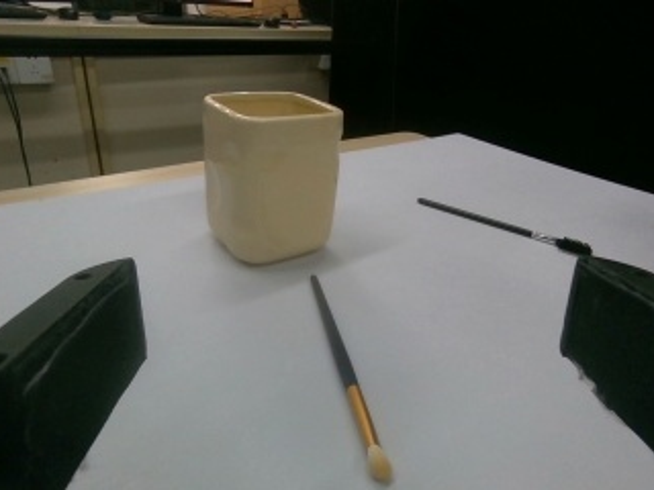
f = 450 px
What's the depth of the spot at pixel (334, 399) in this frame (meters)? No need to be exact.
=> 0.23 m
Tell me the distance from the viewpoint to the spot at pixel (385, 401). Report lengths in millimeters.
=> 228 mm
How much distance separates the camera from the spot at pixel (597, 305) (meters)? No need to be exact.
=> 0.08 m
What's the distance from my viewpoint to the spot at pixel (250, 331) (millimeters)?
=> 265 mm
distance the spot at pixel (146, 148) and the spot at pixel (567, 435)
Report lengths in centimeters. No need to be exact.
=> 152 cm
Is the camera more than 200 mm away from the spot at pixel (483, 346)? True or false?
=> true
